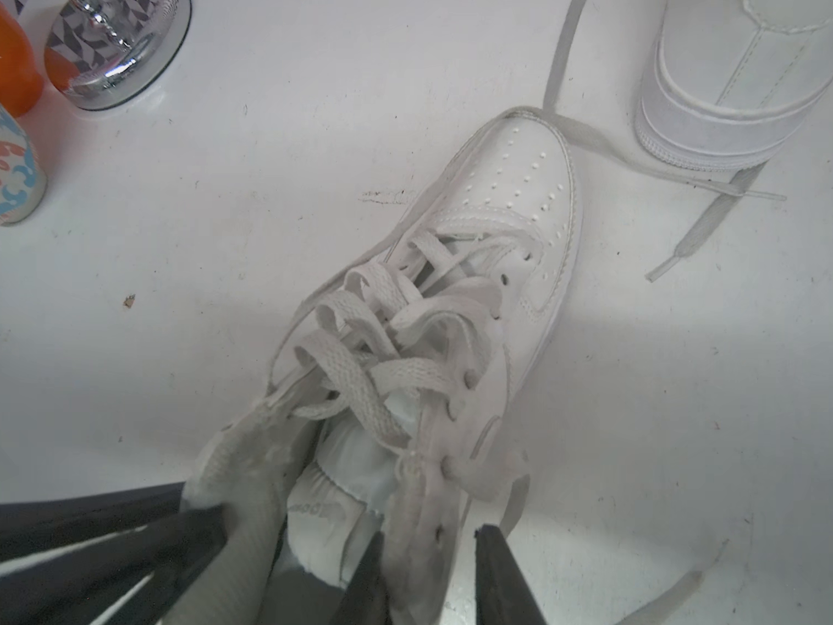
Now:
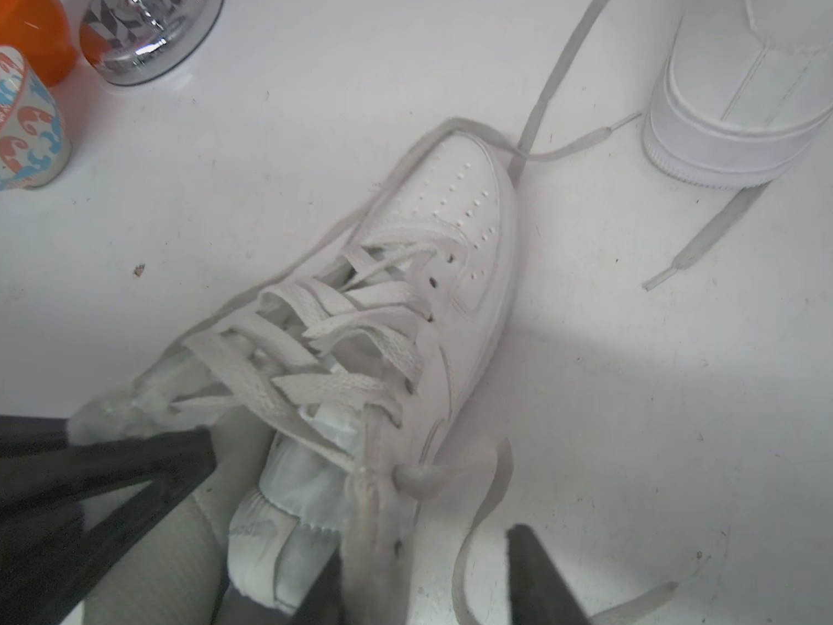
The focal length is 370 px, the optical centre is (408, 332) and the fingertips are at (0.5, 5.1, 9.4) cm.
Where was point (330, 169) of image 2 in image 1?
[318, 181]
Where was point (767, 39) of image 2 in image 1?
[762, 20]
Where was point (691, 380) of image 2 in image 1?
[702, 369]
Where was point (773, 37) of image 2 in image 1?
[768, 18]
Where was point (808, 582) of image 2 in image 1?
out of view
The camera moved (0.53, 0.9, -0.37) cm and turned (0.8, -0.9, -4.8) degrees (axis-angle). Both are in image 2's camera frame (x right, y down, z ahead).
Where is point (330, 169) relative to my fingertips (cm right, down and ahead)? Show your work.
In image 1: (318, 181)
Lens distortion: small, but non-square pixels can throw off triangulation
Estimated depth ≈ 25.7 cm
Right of the camera ≈ -5.5 cm
Down from the camera ≈ -10.6 cm
From the fingertips = (right, down, depth) − fingertips = (-5.5, -10.6, 25.7) − (0.5, 5.1, 9.4) = (-6.0, -15.7, 16.3) cm
Would the fingertips close on that exact spot? no
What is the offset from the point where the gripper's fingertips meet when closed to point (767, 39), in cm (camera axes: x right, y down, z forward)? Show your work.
In image 1: (762, 20)
Lens distortion: small
Without the rotation = (762, 20) rotated by (-0.8, 0.9, 4.8) degrees = (794, 55)
Parallax in x = 794 − 767 = 27 px
Pixels from centre = 794 − 408 = 386 px
Depth = (focal length × move right − pixels from centre × move ahead) / parallax = (370 × 0.53 − 386 × (-0.37)) / 27 = (196.1 − (-142.82)) / 27 = 338.92 / 27 = 12.6 cm
Right of the camera ≈ 12.2 cm
Down from the camera ≈ -9.4 cm
From the fingertips = (right, down, depth) − fingertips = (12.2, -9.4, 12.6) − (0.5, 5.1, 9.4) = (11.7, -14.5, 3.2) cm
Would the fingertips close on that exact spot? no
